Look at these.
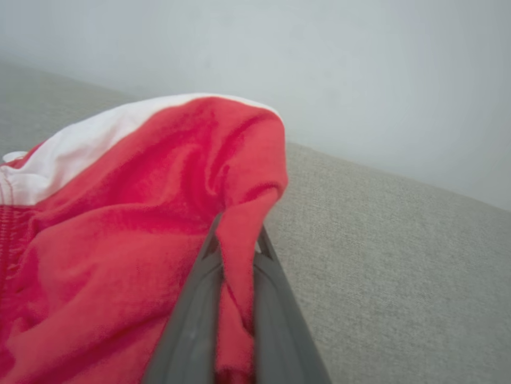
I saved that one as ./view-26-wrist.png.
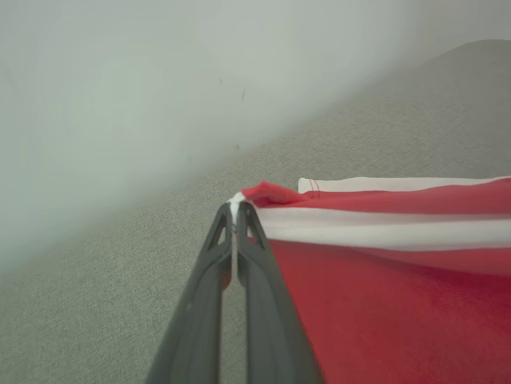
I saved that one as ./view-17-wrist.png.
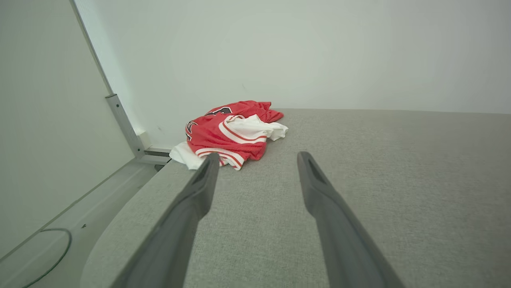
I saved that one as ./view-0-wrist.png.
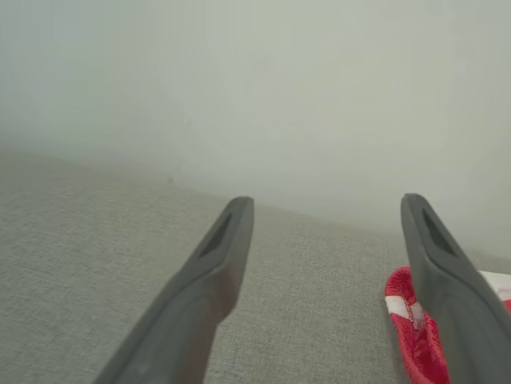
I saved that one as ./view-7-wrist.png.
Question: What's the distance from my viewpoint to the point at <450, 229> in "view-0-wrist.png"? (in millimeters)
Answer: Approximately 198 millimetres.

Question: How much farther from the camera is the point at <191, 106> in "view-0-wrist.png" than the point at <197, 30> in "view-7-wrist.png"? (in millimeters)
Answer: 370 millimetres.

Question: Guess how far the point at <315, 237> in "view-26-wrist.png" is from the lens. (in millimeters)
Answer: Approximately 172 millimetres.

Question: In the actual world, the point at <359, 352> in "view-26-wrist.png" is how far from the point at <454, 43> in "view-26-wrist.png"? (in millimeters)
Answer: Approximately 360 millimetres.

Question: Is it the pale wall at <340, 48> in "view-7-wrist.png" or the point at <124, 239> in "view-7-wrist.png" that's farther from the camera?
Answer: The pale wall at <340, 48> in "view-7-wrist.png".

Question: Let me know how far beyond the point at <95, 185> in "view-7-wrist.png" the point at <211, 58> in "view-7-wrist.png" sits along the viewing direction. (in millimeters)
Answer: Approximately 68 millimetres.

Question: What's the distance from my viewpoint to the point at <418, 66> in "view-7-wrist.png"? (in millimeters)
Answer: Approximately 375 millimetres.

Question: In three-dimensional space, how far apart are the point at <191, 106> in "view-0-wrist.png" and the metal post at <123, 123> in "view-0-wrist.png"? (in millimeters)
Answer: Approximately 324 millimetres.

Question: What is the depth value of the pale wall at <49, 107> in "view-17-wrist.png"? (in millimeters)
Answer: Approximately 284 millimetres.

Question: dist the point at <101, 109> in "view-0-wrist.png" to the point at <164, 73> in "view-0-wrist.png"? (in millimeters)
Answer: Approximately 300 millimetres.

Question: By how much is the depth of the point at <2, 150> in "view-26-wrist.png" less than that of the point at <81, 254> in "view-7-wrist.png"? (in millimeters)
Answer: 118 millimetres.

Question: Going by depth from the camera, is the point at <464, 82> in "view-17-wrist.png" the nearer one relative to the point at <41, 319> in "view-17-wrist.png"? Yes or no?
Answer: No.

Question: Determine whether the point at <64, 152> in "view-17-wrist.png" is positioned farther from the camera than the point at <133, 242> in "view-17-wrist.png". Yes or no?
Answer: Yes.

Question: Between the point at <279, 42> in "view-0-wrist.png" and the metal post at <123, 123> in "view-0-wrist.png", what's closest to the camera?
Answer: The point at <279, 42> in "view-0-wrist.png".

